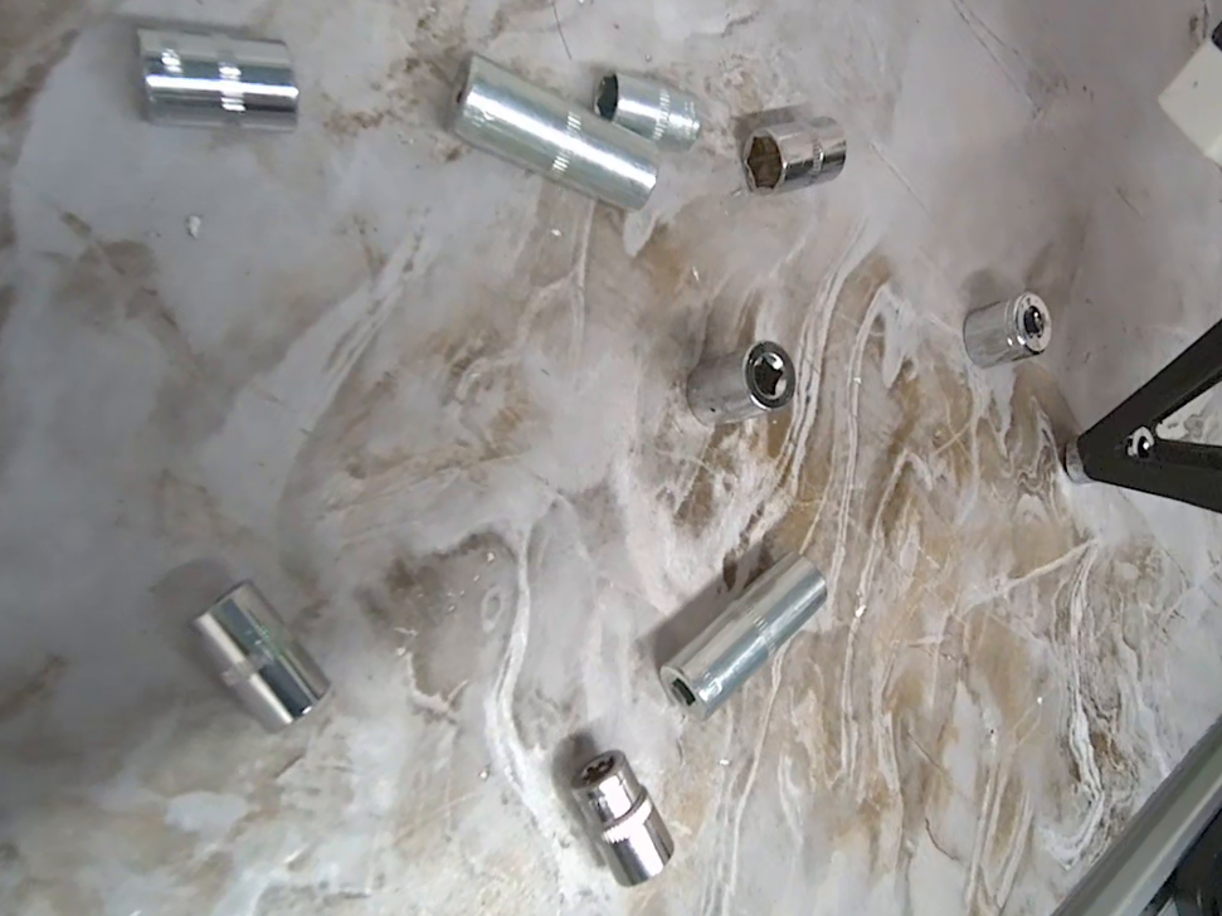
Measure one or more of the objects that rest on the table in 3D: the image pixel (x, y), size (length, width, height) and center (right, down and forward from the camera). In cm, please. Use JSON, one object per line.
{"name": "long silver socket", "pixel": [203, 79], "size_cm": [2.4, 1.4, 1.6], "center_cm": [-7.3, -6.4, 17.3]}
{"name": "long silver socket", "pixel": [501, 113], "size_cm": [4.6, 1.4, 1.7], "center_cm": [-1.4, -6.6, 20.3]}
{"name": "long silver socket", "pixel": [758, 380], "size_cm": [1.7, 1.6, 2.5], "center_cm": [3.2, -1.6, 21.7]}
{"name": "long silver socket", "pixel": [783, 149], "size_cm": [2.5, 2.5, 1.6], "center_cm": [4.9, -8.1, 23.8]}

